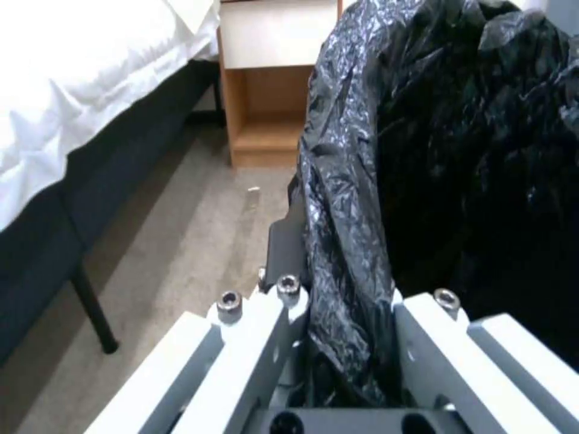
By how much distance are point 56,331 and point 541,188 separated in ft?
2.814

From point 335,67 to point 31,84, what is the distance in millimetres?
382

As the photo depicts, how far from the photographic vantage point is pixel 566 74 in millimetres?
147

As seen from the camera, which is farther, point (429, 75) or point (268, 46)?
point (268, 46)

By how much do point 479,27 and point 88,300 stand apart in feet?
2.139

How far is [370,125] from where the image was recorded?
10.5 centimetres

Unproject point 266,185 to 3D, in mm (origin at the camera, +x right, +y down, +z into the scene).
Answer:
(-79, -80, 1030)

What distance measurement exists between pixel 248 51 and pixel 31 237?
2.371 feet

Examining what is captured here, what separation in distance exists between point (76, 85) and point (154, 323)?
41.0cm

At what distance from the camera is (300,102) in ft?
4.288

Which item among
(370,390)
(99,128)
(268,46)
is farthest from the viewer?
(268,46)

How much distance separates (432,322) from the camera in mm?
79

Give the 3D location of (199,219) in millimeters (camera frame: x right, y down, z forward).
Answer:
(-277, 7, 918)

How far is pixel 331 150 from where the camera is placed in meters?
0.104

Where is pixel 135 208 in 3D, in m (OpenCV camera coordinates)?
(-0.511, -0.019, 0.975)

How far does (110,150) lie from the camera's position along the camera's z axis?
573 millimetres

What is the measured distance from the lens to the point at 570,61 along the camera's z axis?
0.146 meters

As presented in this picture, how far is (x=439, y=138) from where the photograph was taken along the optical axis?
0.168 m

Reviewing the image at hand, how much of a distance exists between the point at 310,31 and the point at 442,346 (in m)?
0.945

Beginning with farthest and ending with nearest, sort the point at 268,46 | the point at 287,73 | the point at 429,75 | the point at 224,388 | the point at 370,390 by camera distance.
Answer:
1. the point at 287,73
2. the point at 268,46
3. the point at 429,75
4. the point at 370,390
5. the point at 224,388

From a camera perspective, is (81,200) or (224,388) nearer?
(224,388)

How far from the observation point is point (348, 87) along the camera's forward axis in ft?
0.359

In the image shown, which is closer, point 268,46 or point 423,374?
point 423,374
